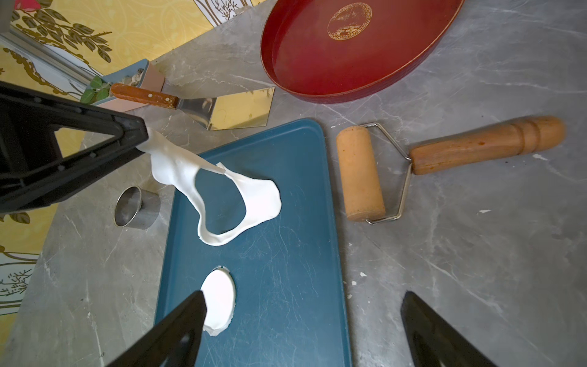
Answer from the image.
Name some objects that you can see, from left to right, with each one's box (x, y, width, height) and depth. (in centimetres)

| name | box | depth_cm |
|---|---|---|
| rectangular planter box | [92, 59, 73, 53] | 48.5 |
| metal spatula | [111, 83, 164, 47] | 36.4 |
| blue tray | [155, 119, 197, 248] | 24.6 |
| white dough circle | [201, 268, 35, 68] | 27.0 |
| red round pan | [261, 0, 203, 103] | 33.7 |
| wooden dough roller | [337, 116, 229, 108] | 20.3 |

